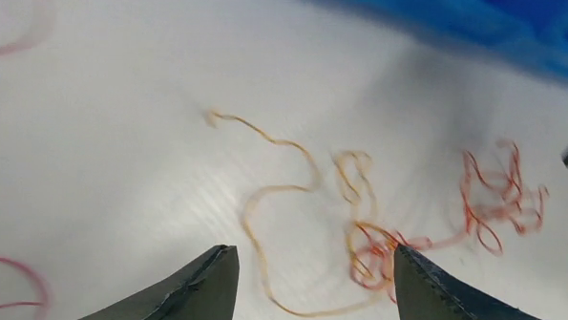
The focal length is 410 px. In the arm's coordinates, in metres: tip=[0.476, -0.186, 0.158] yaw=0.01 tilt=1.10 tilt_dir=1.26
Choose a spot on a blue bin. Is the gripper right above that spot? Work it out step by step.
Blue bin: pixel (559, 19)
Going straight down, the gripper lands at: (202, 254)
Gap right in the image ≈ 0.294 m
Gap up in the image ≈ 0.215 m
Image right, in the arm's axes = (cos(yaw), sin(yaw)) = (cos(0.01), sin(0.01)) = (1.000, 0.010)
Image up, in the arm's axes = (-sin(yaw), cos(yaw)) = (-0.010, 1.000)
Move = gap right × image right + gap up × image up = 0.294 × (1.000, 0.010) + 0.215 × (-0.010, 1.000) = (0.292, 0.218) m
Goal = tip + move = (0.476, -0.186) + (0.292, 0.218) = (0.768, 0.032) m
Distance to move = √(0.292² + 0.218²) = 0.364 m
Lined up (within 0.02 m)? 0.364 ≥ 0.02, so no
